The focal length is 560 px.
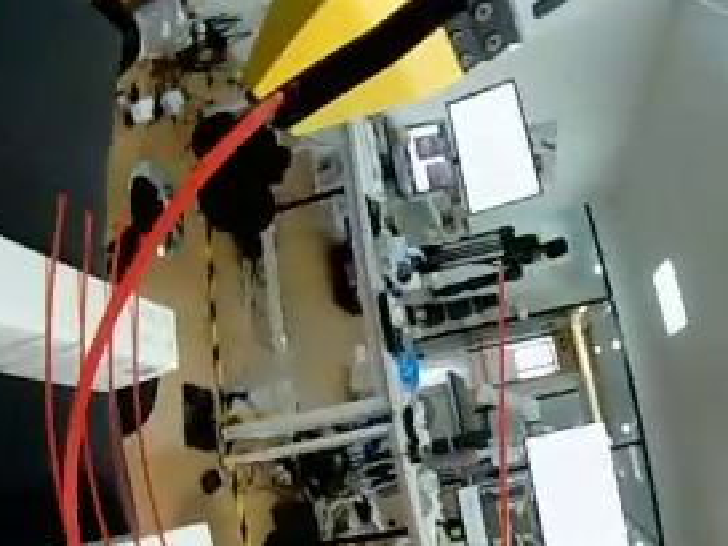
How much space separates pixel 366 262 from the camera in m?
2.06

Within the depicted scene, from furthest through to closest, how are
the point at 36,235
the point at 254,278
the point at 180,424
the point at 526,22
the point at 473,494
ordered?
the point at 254,278, the point at 473,494, the point at 180,424, the point at 36,235, the point at 526,22

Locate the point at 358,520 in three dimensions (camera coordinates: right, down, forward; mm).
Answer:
(-74, 1379, 2965)

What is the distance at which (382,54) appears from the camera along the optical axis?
0.442 feet

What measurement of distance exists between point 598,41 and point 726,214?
142.0cm

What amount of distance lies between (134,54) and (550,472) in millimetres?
2212

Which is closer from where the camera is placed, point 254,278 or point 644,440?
point 254,278

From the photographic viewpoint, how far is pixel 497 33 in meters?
0.14

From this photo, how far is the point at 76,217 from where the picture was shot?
572 millimetres

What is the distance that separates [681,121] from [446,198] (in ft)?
7.57

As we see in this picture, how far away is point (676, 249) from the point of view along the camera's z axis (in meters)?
3.96

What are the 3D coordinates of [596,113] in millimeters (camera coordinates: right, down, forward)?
(1795, -1364, 4182)

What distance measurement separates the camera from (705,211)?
3223mm

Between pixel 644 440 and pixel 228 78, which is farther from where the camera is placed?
pixel 644 440

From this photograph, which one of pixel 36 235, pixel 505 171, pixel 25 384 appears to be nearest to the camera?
pixel 25 384

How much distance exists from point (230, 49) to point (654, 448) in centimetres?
516.2

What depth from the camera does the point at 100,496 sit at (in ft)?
1.63

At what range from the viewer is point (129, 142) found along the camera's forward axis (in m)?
2.01

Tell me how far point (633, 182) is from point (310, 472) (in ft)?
13.11

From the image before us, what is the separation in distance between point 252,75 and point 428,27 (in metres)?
0.04

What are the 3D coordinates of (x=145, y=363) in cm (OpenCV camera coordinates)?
(-20.8, 7.5, 49.7)

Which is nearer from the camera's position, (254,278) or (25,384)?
(25,384)

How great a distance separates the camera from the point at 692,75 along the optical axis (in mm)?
2940
